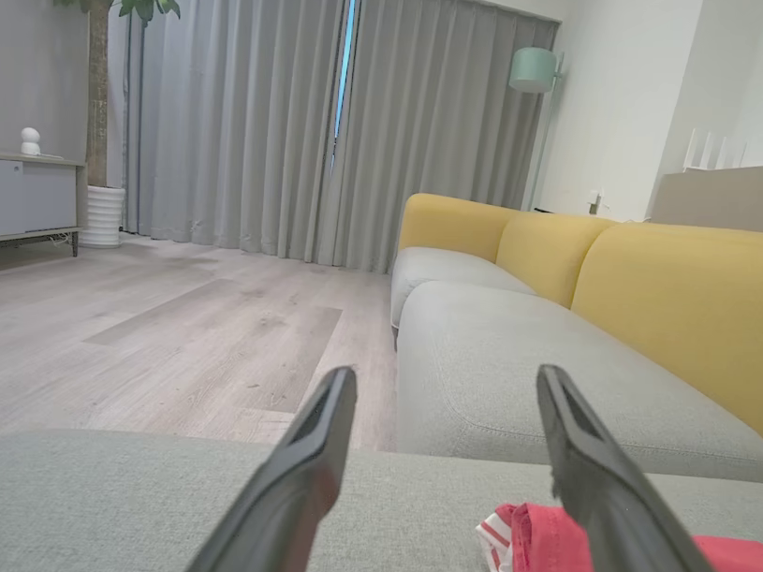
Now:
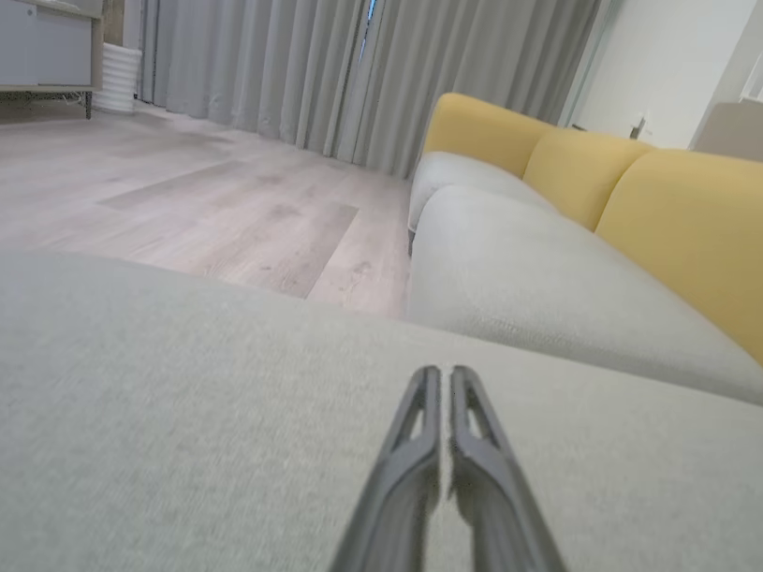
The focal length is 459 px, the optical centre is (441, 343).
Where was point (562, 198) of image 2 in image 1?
[535, 277]
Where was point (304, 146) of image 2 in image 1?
[286, 256]
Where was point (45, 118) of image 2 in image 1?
[33, 261]
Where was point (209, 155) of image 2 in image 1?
[193, 277]
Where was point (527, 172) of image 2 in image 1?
[499, 257]
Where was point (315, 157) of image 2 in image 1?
[296, 265]
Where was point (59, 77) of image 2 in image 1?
[46, 223]
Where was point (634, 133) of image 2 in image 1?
[592, 209]
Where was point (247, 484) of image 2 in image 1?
out of view
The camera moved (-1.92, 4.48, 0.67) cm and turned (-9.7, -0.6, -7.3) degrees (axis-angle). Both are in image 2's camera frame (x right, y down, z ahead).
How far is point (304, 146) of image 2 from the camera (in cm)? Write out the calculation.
Same point in image 1: (286, 256)
Lens distortion: small
With the camera's turn undone = (286, 256) rotated by (9.7, 0.6, 7.3) degrees = (301, 153)
Disparity in y = 153 − 146 = 7 px, too small to triangulate
Depth by eye ≈ 338.4 cm
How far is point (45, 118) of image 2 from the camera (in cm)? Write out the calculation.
Same point in image 1: (33, 261)
Lens distortion: too large to triangulate
Depth by eye ≈ 205.7 cm
